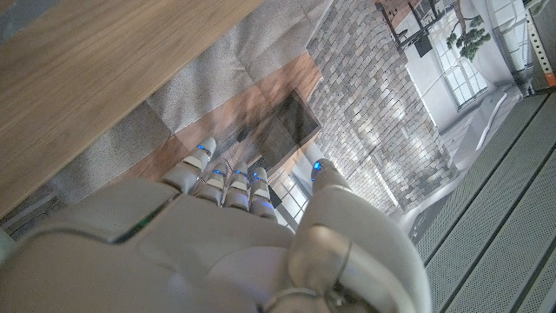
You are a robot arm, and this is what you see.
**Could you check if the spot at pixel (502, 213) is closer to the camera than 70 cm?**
No.

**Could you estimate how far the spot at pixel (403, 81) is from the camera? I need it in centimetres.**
62.2 cm.

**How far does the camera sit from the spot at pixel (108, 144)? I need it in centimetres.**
39.9 cm.

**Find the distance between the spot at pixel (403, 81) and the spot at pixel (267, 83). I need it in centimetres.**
45.9 cm.

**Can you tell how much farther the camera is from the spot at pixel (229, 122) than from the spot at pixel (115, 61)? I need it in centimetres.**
19.8 cm.

